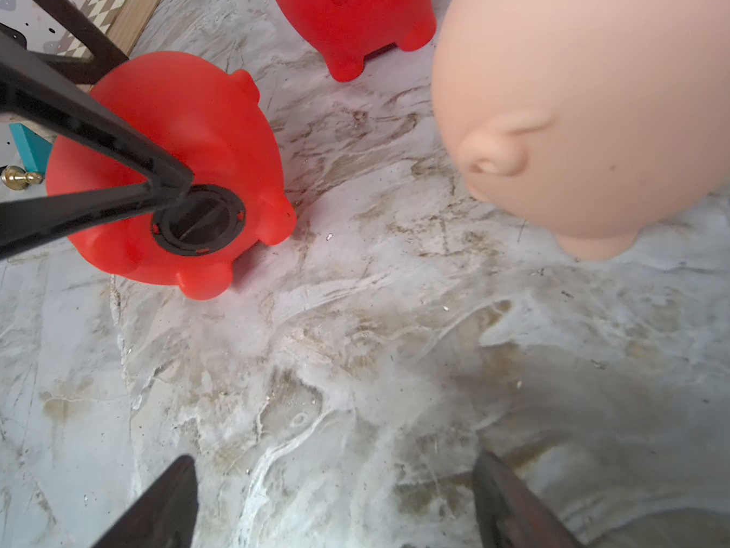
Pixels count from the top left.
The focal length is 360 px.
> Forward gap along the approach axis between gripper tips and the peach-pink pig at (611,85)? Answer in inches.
Approximately 1.2 inches.
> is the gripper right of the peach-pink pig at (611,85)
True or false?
False.
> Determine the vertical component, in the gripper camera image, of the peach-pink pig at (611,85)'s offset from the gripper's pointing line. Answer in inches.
Up 3.4 inches.
